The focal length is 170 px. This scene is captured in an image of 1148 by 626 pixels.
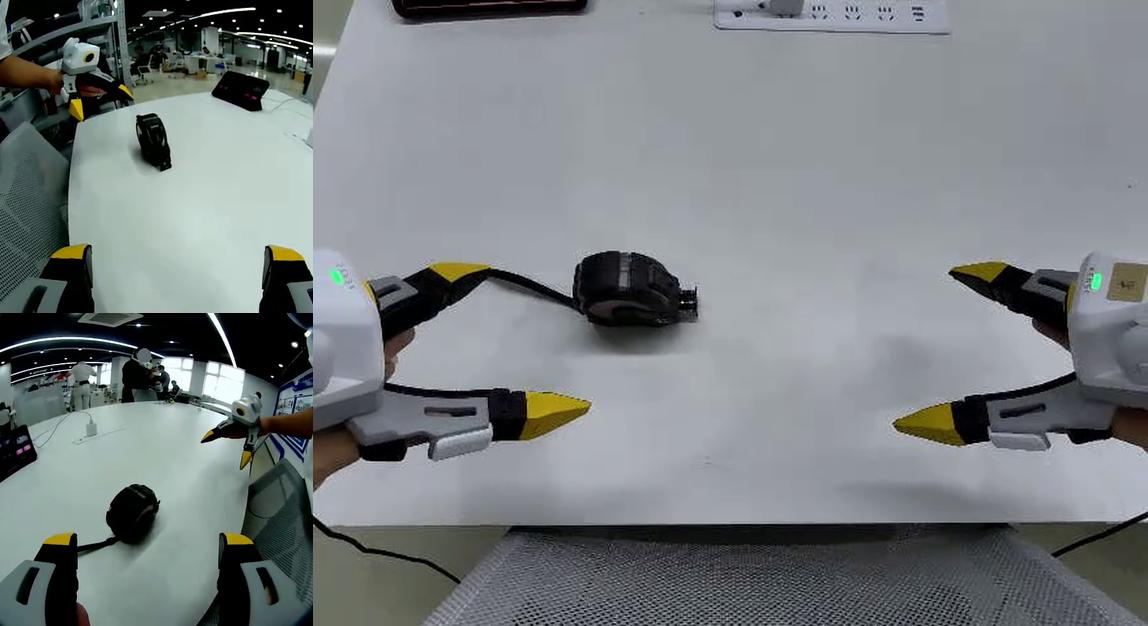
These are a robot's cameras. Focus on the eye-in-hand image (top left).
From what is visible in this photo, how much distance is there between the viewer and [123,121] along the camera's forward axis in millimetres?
513

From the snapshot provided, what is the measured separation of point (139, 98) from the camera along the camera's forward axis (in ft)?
9.36

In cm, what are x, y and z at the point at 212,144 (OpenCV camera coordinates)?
(12.0, -2.7, 34.8)

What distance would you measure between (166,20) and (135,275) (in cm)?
650.0

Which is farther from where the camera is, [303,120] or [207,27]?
[207,27]

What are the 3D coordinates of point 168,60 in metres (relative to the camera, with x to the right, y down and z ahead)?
(0.303, -3.157, 4.798)

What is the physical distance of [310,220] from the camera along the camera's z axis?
0.16 m

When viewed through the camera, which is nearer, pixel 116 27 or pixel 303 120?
pixel 303 120

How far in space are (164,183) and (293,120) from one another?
50.2cm

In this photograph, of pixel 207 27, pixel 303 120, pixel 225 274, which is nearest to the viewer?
pixel 225 274

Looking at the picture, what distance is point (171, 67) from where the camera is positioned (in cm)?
475.3

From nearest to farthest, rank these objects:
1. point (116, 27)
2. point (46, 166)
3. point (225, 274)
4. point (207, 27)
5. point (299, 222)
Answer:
point (225, 274) → point (299, 222) → point (46, 166) → point (116, 27) → point (207, 27)

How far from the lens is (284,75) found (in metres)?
3.78

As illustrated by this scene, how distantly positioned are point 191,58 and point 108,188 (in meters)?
4.97

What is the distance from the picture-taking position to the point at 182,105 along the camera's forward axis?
55.5cm

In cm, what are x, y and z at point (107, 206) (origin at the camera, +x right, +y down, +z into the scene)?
(-8.0, 7.8, 25.0)

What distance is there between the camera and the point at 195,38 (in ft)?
15.60

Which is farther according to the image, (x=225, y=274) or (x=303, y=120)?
(x=303, y=120)

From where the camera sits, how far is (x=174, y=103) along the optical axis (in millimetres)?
587

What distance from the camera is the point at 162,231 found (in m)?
0.21

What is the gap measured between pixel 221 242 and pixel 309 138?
40.0 cm

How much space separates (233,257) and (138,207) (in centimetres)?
15.3

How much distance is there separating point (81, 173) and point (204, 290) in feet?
1.02
